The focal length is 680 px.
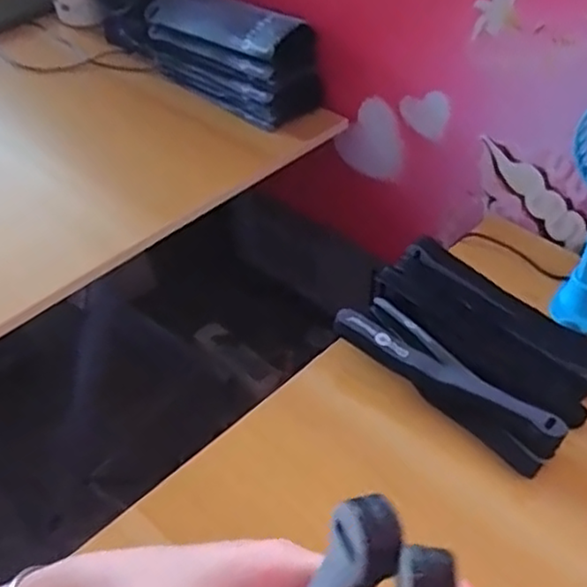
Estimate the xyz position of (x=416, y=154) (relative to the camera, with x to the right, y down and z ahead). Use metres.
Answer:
(0.149, -0.169, 0.815)

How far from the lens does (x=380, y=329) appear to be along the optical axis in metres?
0.556

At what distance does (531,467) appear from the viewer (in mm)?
490

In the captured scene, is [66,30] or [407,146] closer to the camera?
[407,146]

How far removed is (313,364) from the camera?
1.911ft

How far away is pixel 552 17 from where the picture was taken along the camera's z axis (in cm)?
62.1

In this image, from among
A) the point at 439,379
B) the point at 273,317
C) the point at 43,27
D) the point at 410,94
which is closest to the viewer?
the point at 439,379

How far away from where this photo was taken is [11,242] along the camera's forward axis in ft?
2.625

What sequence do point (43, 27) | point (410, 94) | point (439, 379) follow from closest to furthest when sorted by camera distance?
point (439, 379)
point (410, 94)
point (43, 27)

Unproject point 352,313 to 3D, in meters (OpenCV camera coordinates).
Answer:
(0.050, 0.017, 0.567)

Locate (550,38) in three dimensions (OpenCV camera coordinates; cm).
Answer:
(24.3, -24.1, 62.9)

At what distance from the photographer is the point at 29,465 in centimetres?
117.5

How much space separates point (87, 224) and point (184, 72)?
0.240 m

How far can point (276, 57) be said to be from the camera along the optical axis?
793mm

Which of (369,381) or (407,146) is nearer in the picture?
(369,381)

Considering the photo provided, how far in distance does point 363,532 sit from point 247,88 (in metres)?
0.703

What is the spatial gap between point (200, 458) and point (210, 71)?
53.2cm

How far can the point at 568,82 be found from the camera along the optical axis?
2.075 feet

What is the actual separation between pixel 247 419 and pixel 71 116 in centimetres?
55.9

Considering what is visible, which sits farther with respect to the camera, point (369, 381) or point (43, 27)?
point (43, 27)

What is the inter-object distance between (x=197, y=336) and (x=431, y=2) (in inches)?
29.89

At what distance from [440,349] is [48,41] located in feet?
2.796

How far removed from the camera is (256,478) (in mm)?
538
